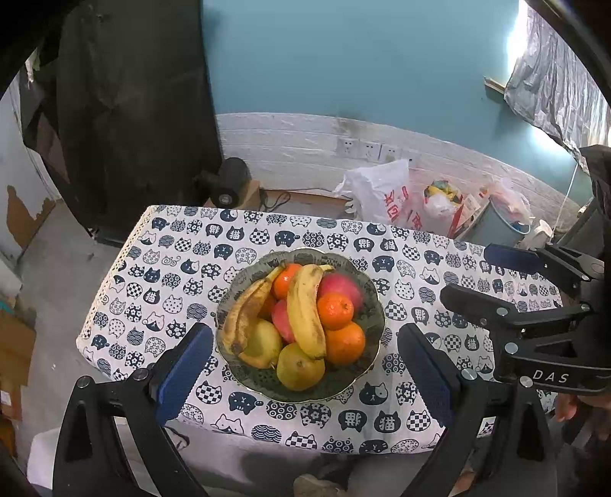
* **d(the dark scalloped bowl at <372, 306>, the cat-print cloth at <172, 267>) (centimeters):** 38.2
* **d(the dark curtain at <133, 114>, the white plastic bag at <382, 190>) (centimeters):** 82.0
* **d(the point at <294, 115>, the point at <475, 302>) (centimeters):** 87.1
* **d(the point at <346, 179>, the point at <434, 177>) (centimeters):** 39.4
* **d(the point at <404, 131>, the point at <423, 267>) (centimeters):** 59.8
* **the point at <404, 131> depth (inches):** 28.6
